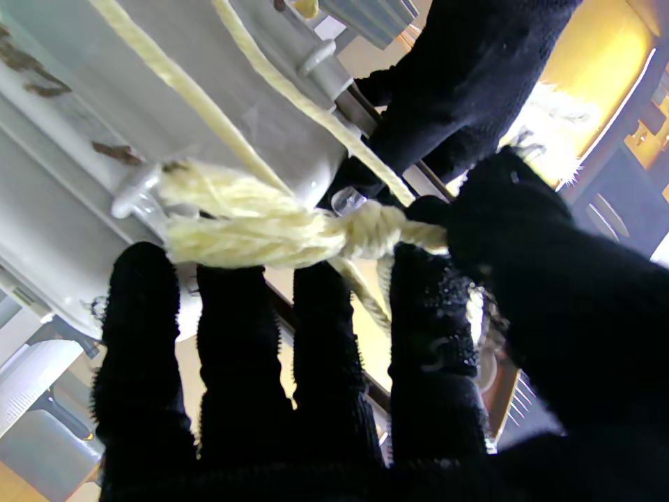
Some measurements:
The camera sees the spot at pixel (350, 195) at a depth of 19.4 cm.
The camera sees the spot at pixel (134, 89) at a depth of 13.1 cm.
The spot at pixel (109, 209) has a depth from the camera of 12.2 cm.
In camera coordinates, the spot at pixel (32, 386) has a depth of 34.6 cm.
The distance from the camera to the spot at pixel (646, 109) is 58.9 cm.
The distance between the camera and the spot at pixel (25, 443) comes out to 33.9 cm.
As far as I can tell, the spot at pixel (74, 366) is 35.7 cm from the camera.
